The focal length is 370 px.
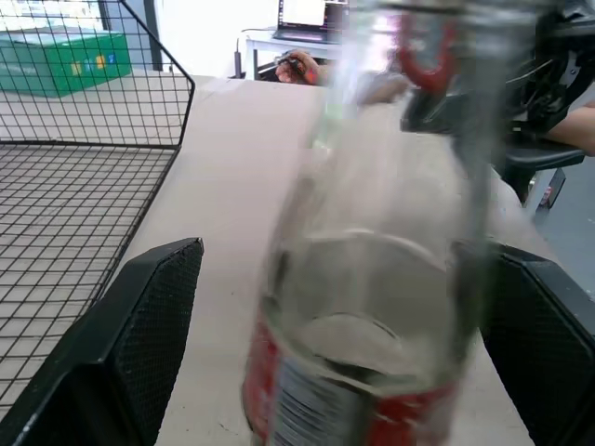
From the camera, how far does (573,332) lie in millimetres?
61

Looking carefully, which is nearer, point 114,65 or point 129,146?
point 129,146

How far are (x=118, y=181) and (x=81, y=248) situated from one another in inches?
3.99

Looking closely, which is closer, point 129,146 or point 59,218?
point 59,218

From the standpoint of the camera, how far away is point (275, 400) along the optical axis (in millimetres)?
75

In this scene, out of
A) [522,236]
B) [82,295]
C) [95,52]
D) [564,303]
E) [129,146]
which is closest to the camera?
[564,303]

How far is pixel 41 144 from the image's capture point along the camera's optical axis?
38.6 centimetres

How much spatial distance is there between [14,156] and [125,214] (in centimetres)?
17.5

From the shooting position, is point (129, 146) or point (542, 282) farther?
point (129, 146)

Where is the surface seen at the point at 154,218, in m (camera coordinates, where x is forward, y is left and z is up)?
(0.283, 0.110, 0.004)

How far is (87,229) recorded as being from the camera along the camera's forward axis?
26.5 cm

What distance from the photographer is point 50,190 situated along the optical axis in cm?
31.1

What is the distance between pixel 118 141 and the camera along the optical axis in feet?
1.34

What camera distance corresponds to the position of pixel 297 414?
0.236 ft

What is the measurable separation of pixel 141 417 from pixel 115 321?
0.058 ft

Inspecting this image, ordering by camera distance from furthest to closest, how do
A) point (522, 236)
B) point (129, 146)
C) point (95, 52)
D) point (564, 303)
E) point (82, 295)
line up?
1. point (95, 52)
2. point (129, 146)
3. point (522, 236)
4. point (82, 295)
5. point (564, 303)

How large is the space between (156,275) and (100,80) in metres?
0.63

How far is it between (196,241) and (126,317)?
0.04 meters

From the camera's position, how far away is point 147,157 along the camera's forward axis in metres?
0.37

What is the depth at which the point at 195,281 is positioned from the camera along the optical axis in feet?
0.31

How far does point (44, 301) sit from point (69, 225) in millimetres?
81

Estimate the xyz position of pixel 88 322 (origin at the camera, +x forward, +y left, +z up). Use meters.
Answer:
(0.060, 0.034, -0.016)

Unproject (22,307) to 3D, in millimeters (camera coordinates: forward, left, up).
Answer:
(201, 152, -46)
